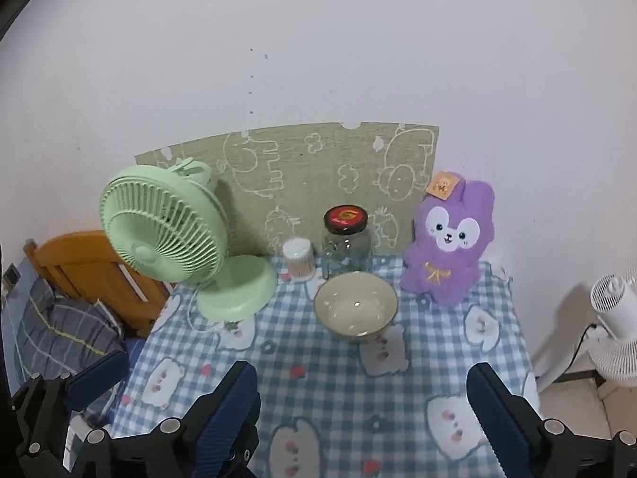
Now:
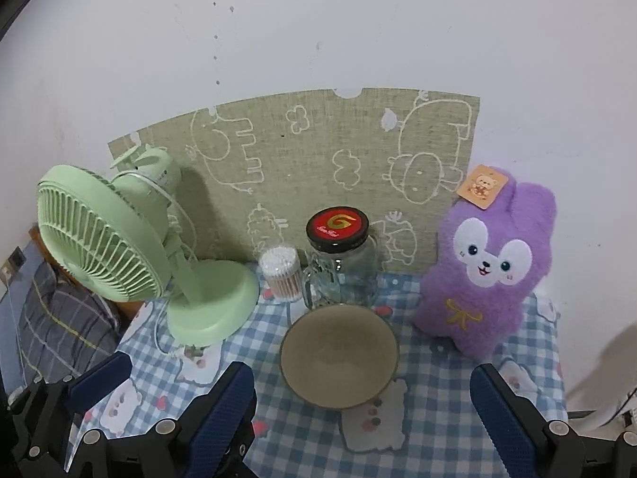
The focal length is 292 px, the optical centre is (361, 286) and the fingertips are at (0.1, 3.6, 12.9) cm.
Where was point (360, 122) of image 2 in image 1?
[359, 145]
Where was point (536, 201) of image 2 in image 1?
[480, 192]
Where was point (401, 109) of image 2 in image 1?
[386, 136]
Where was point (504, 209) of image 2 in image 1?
[458, 198]
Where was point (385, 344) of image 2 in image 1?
[387, 296]
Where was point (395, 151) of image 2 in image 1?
[382, 164]
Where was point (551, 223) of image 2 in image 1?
[491, 206]
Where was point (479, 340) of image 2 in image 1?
[450, 291]
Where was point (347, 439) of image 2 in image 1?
[366, 368]
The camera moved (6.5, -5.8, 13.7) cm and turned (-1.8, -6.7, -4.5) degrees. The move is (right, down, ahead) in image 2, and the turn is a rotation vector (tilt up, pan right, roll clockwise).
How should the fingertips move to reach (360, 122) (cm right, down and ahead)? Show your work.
Same point in image 1: (359, 145)
Lens distortion: large, but it mostly cancels out here
Without the rotation = (359, 145) rotated by (1.8, 6.7, 4.5) degrees = (405, 134)
Parallax in x = 405 − 360 = 45 px
Pixels from centre = 405 − 361 = 44 px
Depth = (focal length × move right − pixels from centre × move ahead) ÷ parallax = (292 × 6.5 − 44 × 13.7) ÷ 45 = (1898 − 602.8) ÷ 45 = 1295.2 ÷ 45 = 28.8 cm
Right of the camera ≈ -0.1 cm
Down from the camera ≈ -18.2 cm
Offset = (right, down, depth) − fingertips = (-0.1, -18.2, 28.8) − (0.1, 3.6, 12.9) = (-0.2, -21.8, 15.9) cm
Between the fingers? no
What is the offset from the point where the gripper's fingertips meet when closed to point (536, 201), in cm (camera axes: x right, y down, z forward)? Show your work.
Same point in image 1: (480, 192)
Lens distortion: too large to triangulate
Depth ≈ 25.8 cm
Right of the camera ≈ 18.4 cm
Down from the camera ≈ -9.0 cm
Offset = (right, down, depth) − fingertips = (18.4, -9.0, 25.8) − (0.1, 3.6, 12.9) = (18.3, -12.6, 12.9) cm
Between the fingers? no
